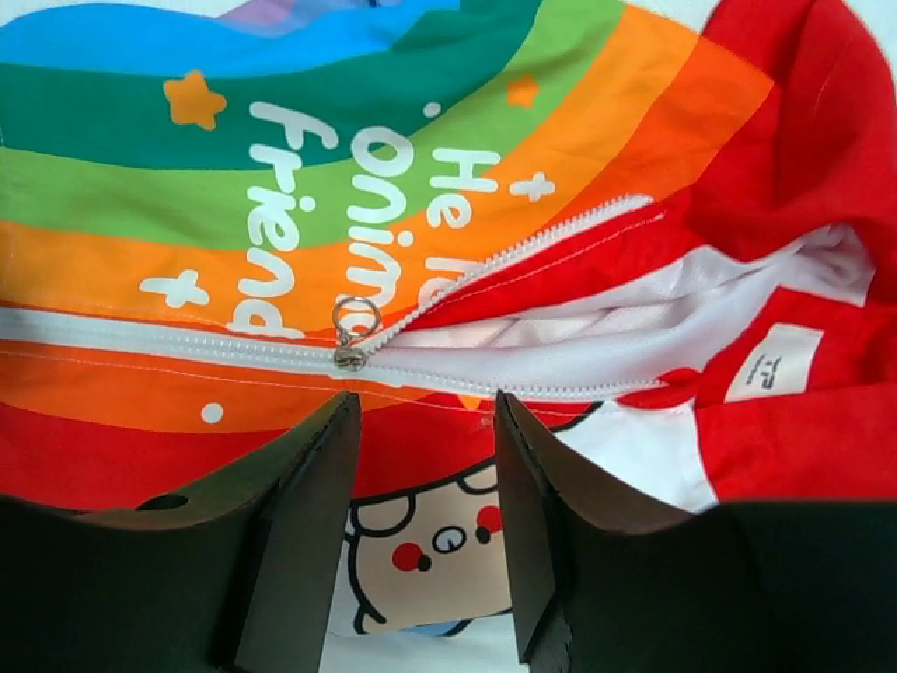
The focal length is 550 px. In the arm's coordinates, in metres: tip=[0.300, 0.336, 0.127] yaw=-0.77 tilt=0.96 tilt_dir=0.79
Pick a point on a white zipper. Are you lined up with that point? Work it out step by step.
White zipper: pixel (32, 325)
Where the gripper would land if lowered straight down: (431, 399)
Offset right in the picture ≈ -0.171 m
Offset up in the picture ≈ 0.030 m
Picture right, in the arm's axes = (cos(yaw), sin(yaw)) = (cos(-0.77), sin(-0.77)) = (0.718, -0.696)
Picture up, in the arm's axes = (-sin(yaw), cos(yaw)) = (0.696, 0.718)
Move = offset right × picture right + offset up × picture up = -0.171 × (0.718, -0.696) + 0.030 × (0.696, 0.718) = (-0.102, 0.141) m
Target = tip + move = (0.300, 0.336) + (-0.102, 0.141) = (0.198, 0.477) m
Distance to move = √((-0.102)² + 0.141²) = 0.174 m
Lined up (within 0.02 m)? 0.174 ≥ 0.02, so no
